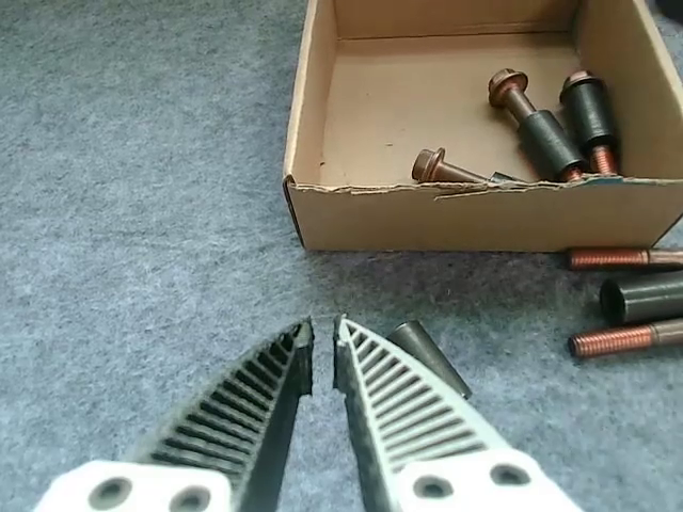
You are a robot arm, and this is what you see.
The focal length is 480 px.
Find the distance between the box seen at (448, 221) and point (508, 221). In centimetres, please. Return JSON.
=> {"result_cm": 2.3}
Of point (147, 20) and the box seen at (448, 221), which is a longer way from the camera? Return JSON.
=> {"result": "point (147, 20)"}
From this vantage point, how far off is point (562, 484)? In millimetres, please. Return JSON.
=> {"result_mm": 164}
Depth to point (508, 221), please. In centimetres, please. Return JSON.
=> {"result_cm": 18.8}
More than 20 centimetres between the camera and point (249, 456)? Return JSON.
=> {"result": false}
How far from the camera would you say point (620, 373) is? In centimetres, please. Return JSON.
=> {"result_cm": 18.0}
